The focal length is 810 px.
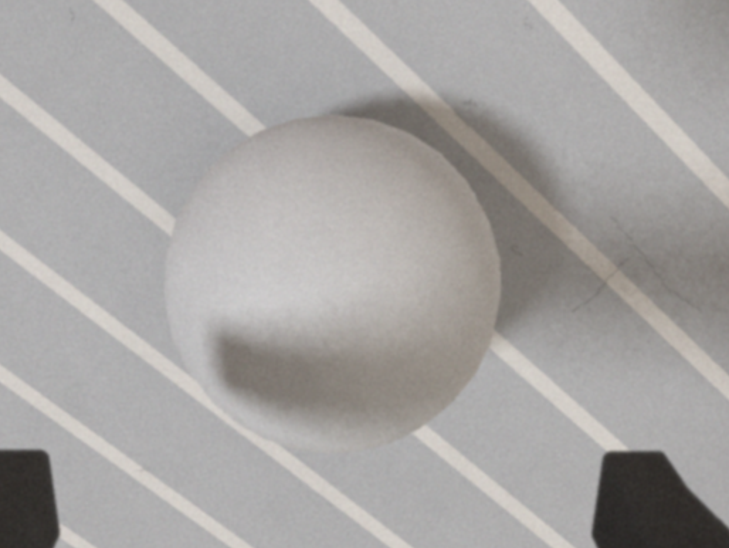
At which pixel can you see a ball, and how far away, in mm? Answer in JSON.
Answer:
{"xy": [332, 284], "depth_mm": 130}

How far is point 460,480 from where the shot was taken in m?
0.222

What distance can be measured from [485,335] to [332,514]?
100mm

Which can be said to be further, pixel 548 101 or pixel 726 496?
pixel 726 496

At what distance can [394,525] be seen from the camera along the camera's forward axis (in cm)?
22.8

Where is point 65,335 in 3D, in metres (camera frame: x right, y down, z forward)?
(-0.077, 0.016, 0.204)

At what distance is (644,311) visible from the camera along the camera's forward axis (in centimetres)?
20.3

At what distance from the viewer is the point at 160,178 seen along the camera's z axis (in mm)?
189

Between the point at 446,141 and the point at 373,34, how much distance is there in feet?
0.095

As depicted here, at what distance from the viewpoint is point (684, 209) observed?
0.633 feet

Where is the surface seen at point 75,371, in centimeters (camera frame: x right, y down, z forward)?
(-7.6, 2.5, 20.8)

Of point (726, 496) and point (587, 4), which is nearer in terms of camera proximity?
point (587, 4)

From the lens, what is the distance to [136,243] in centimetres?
19.5

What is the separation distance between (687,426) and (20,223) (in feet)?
0.582

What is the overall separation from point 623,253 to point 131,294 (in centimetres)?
12.1

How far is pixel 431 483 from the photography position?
0.729ft

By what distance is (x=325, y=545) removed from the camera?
23.0 cm
